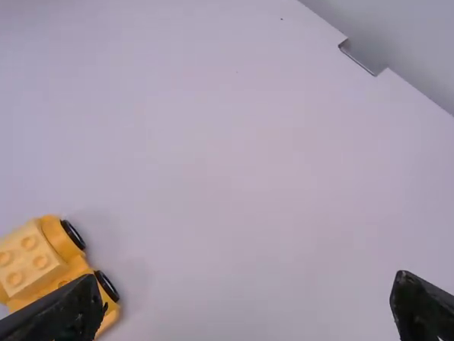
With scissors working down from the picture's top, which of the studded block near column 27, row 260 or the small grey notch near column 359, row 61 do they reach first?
the small grey notch
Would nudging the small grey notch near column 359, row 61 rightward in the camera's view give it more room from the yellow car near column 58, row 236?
yes
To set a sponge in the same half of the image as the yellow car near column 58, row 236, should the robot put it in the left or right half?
left
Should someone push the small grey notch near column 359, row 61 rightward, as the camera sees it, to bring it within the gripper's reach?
no
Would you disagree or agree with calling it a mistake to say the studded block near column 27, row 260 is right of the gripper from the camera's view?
agree
